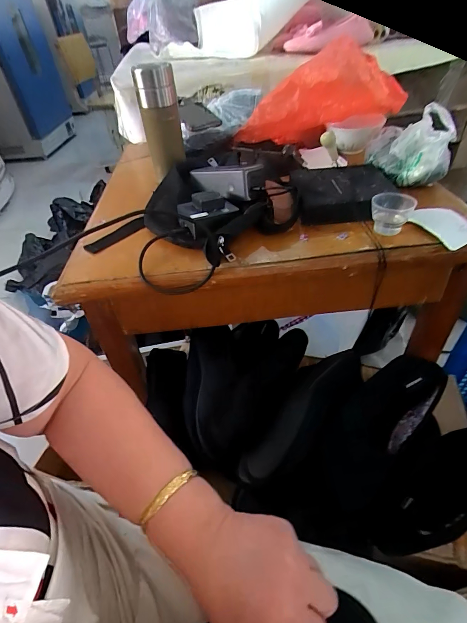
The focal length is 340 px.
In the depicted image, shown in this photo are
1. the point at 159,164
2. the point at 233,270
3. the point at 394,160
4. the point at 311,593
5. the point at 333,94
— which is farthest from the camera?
the point at 159,164

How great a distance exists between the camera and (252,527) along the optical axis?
10.73 inches

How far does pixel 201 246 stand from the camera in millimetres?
491

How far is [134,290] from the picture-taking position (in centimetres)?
45.1

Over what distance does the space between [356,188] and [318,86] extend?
26.7 cm

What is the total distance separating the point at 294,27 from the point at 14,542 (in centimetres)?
112.8

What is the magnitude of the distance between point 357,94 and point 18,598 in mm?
816

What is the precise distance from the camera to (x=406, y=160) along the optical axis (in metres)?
0.570

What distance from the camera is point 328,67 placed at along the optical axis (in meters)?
0.636

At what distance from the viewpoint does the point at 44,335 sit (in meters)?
0.277

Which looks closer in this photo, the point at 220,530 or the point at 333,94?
the point at 220,530

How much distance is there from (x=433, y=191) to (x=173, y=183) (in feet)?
1.480

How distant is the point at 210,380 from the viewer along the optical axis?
1.803 feet

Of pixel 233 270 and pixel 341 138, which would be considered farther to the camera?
pixel 341 138

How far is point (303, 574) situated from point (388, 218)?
1.412ft

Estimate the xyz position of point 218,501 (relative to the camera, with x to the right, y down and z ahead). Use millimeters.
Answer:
(-13, 162, 292)

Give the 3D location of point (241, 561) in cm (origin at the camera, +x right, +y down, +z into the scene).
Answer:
(0.6, 17.9, 24.4)

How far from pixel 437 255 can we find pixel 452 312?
0.556 feet

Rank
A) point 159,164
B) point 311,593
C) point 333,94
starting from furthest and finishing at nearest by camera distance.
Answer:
point 159,164 > point 333,94 > point 311,593

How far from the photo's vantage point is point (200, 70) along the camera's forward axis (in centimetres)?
84.6

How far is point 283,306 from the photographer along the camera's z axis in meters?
0.510

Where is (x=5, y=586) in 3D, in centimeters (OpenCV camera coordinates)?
(-11.4, 13.7, 17.1)

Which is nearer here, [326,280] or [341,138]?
[326,280]
